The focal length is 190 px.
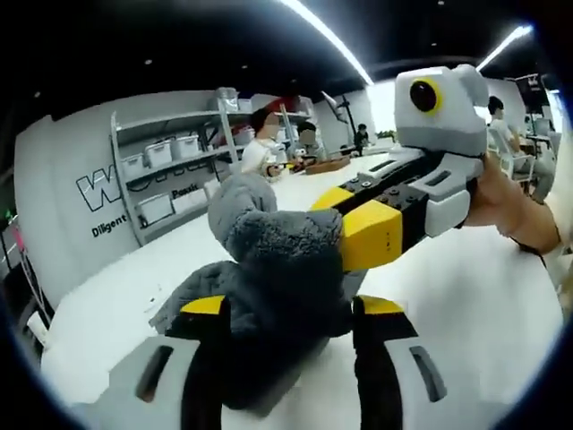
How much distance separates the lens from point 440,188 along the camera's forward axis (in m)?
0.075

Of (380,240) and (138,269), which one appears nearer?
(380,240)

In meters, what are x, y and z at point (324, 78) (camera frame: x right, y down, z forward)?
(0.887, -3.555, 3.975)

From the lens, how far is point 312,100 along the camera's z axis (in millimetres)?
5418

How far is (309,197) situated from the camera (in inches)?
26.47

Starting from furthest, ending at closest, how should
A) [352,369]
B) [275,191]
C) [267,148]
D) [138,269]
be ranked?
[267,148], [275,191], [138,269], [352,369]

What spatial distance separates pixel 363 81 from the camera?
430.2cm

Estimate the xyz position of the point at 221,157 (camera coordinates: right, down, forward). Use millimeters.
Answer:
(-1136, -947, 2891)

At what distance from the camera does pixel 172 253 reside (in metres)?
0.478

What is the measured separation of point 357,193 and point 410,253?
0.593 feet

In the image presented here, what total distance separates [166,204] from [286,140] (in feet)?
8.281

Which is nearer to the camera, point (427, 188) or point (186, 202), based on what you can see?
point (427, 188)

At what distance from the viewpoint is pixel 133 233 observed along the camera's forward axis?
1.773 m

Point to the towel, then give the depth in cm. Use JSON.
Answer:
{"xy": [283, 270], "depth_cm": 7.7}

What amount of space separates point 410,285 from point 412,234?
136 millimetres

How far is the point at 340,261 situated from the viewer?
0.258 ft

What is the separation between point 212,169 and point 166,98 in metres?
1.468

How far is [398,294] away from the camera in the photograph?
6.52 inches
